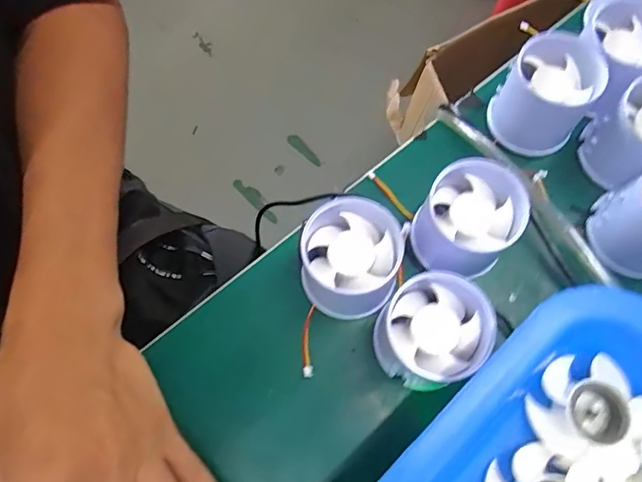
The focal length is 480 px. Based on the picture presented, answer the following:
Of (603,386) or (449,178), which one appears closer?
(603,386)

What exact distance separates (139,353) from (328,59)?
1706 millimetres

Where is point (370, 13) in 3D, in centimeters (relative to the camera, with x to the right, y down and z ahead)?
(17.9, -80.8, 169.9)

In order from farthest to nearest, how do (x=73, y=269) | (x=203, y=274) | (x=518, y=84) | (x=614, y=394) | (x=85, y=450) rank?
(x=203, y=274) → (x=518, y=84) → (x=73, y=269) → (x=85, y=450) → (x=614, y=394)

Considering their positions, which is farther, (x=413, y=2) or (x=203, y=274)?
(x=413, y=2)

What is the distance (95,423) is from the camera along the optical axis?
22.3 centimetres

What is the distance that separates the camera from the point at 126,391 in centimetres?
24.8

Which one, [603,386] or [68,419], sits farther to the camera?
[68,419]

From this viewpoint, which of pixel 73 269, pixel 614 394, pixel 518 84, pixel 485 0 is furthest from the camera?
pixel 485 0

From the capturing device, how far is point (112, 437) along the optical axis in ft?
0.734

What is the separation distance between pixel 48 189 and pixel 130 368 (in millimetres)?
110

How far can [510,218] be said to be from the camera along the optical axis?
0.843ft

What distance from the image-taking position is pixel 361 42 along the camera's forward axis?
1.762 metres

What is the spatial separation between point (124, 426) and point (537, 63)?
308mm

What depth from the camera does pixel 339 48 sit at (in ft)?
5.899

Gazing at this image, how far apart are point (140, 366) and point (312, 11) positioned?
176.8 cm

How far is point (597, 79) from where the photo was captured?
0.278 metres

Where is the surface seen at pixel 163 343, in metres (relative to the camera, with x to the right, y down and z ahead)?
(-0.090, 0.059, 0.280)

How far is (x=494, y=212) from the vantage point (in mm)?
258

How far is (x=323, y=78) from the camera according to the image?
152.0 centimetres

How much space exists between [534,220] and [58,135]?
0.283 m

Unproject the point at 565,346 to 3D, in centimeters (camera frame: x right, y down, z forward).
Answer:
(10.0, 4.3, 19.2)

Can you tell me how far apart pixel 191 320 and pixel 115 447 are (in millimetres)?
83
